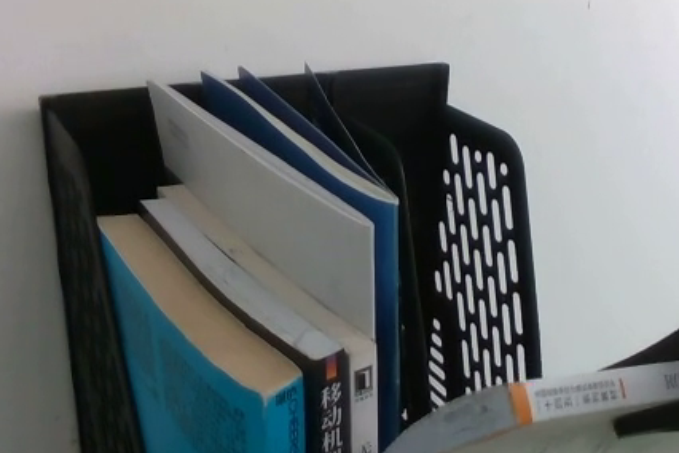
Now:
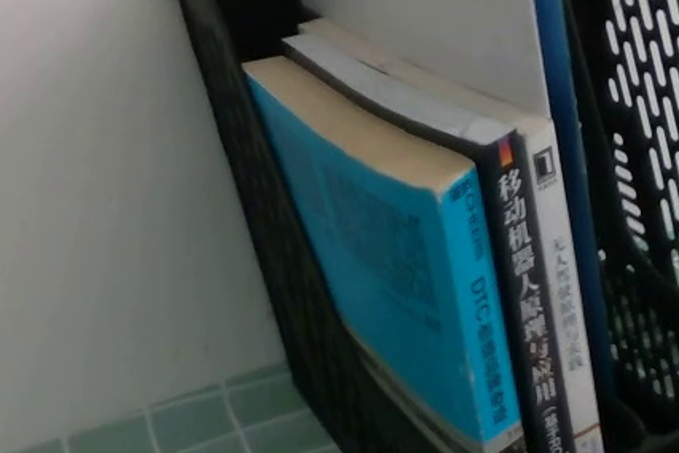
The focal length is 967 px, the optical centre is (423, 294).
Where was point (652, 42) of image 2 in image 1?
[476, 250]
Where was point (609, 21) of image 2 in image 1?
[442, 222]
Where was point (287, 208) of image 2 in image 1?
[116, 358]
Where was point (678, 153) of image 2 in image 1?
[485, 350]
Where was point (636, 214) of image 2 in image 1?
[442, 393]
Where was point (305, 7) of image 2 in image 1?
[167, 168]
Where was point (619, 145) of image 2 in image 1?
[436, 330]
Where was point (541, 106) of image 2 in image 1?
[368, 328]
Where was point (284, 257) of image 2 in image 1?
[103, 397]
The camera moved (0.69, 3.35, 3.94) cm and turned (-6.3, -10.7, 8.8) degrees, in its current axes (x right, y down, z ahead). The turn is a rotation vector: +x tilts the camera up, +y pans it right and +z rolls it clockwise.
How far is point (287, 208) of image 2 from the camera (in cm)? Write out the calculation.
In image 1: (116, 358)
Lens distortion: small
Without the rotation = (116, 358) rotated by (6.3, 10.7, -8.8) degrees = (311, 282)
Disparity in y = 282 - 208 = 74 px
Pixels from centre = 282 - 294 = -12 px
Depth = (focal length * move down - pixels from centre * move ahead) / disparity = (967 * 3.35 - (-12) * 3.94) / 74 = (3239.45 - (-47.28)) / 74 = 3286.73 / 74 = 44.4 cm
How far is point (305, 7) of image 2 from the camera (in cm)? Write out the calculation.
In image 1: (167, 168)
Lens distortion: small
Without the rotation = (167, 168) rotated by (6.3, 10.7, -8.8) degrees = (326, 91)
Disparity in y = 91 - 7 = 84 px
Pixels from centre = 91 - 294 = -203 px
Depth = (focal length * move down - pixels from centre * move ahead) / disparity = (967 * 3.35 - (-203) * 3.94) / 84 = (3239.45 - (-799.82)) / 84 = 4039.27 / 84 = 48.1 cm
